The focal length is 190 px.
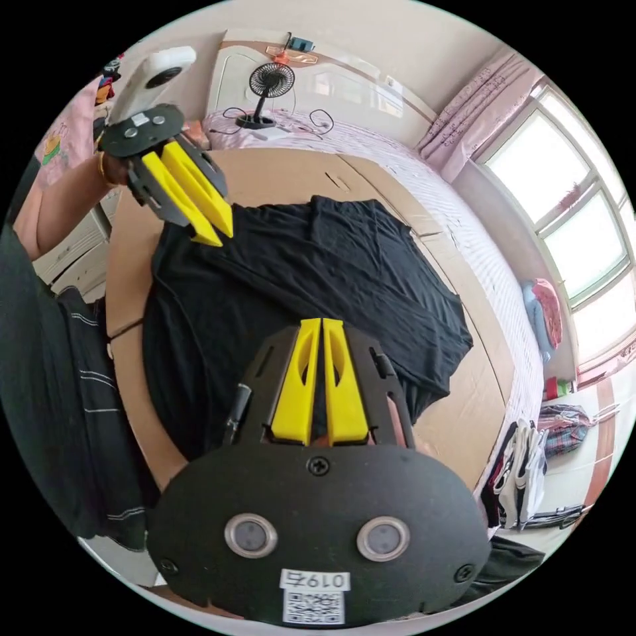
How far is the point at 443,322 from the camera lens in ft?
1.375

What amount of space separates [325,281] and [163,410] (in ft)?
1.054

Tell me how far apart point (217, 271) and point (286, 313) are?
0.133 m

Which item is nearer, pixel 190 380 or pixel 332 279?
pixel 190 380

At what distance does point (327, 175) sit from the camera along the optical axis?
522 millimetres

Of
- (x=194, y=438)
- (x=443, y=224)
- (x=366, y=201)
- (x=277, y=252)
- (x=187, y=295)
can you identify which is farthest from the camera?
(x=443, y=224)

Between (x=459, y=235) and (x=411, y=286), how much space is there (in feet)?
2.869

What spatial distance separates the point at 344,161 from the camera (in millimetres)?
639

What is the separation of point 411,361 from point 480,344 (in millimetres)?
398

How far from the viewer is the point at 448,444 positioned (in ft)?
1.006

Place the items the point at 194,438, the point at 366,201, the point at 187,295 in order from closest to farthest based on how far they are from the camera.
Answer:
1. the point at 194,438
2. the point at 187,295
3. the point at 366,201

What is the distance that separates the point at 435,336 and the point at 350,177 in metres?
0.627

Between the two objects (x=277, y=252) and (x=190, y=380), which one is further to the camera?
(x=277, y=252)

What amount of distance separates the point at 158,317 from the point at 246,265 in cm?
16.3

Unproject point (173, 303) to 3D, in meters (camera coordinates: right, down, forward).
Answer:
(-0.219, -0.028, 0.227)

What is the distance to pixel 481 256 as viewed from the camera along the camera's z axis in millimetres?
920

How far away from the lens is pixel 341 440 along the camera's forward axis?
5.8cm

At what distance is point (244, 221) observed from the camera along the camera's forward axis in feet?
1.017

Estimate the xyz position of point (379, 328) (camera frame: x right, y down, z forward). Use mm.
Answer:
(108, 12, 328)

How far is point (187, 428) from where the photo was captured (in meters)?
0.182

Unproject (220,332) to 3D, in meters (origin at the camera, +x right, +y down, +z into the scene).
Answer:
(-0.142, 0.014, 0.241)

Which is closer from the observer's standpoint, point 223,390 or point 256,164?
point 223,390

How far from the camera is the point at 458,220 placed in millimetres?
988
